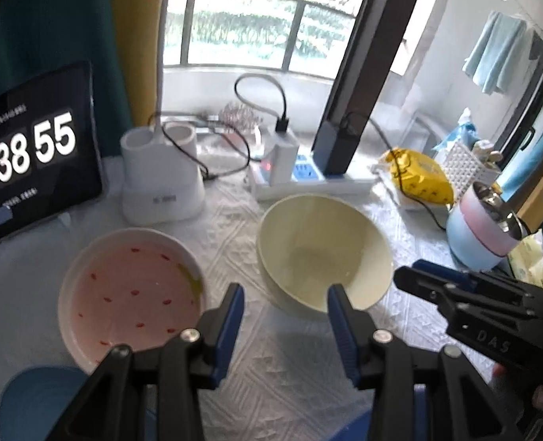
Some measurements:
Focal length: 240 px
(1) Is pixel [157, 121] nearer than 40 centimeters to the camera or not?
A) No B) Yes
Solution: B
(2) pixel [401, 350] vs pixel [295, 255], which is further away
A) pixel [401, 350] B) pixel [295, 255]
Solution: B
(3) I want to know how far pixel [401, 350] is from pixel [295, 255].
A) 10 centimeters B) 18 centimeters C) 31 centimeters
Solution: B
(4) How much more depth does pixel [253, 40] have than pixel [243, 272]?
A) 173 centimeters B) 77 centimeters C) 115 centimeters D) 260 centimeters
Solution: C
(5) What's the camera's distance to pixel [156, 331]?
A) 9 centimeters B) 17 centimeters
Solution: B
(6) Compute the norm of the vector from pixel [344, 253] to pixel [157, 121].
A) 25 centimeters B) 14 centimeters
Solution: A
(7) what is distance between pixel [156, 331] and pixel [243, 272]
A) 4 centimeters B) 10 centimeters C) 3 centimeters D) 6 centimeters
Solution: B
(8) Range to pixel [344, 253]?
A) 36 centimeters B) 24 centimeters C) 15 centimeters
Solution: B
